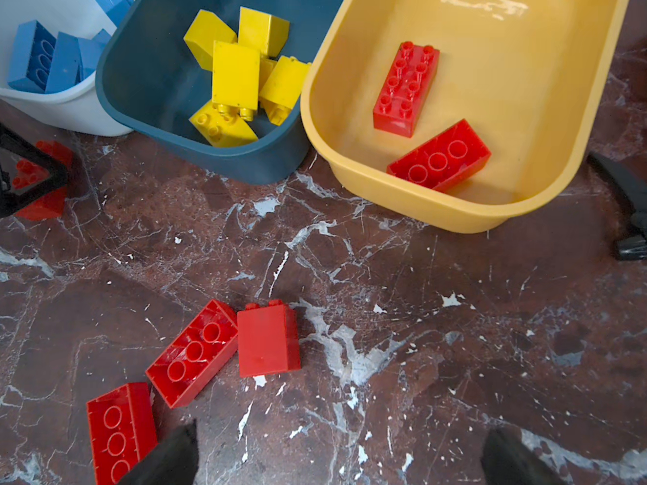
If the picture were gradually cropped from its right side, which of the red lego at (398, 106) or the yellow brick at (226, 132) would survive longer?
a) the yellow brick
b) the red lego
a
Tap the yellow brick at (226, 132) on its right side, camera view. Does the yellow brick at (226, 132) end up farther or closer, relative to the red lego at (398, 106)?
a) farther
b) closer
a
Which side of the yellow tub at (519, 21) would you tap to send it toward the middle of the picture, left or right?
a) left
b) right
b
